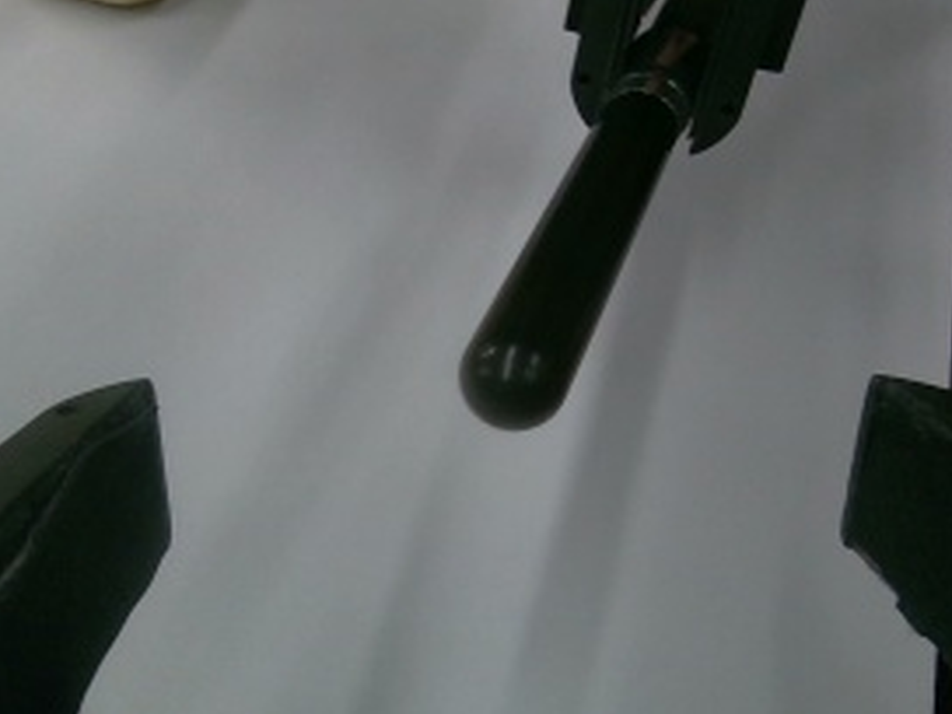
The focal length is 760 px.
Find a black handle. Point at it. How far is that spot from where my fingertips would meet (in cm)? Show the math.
Where the fingertips would meet: pixel (492, 411), depth ≈ 11.4 cm
Black handle: pixel (523, 358), depth ≈ 10.8 cm
Ahead = object depth - fingertip depth = 10.8 - 11.4 = -0.6 cm
Right of the fingertips ≈ 0.4 cm
Down from the fingertips ≈ -0.8 cm
Straight-line distance = sqrt(ahead^2 + right^2 + down^2) = sqrt((-0.6)^2 + 0.4^2 + (-0.8)^2) = 1.1 cm
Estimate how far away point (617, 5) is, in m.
0.15
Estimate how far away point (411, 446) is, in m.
0.20
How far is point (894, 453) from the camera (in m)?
0.09
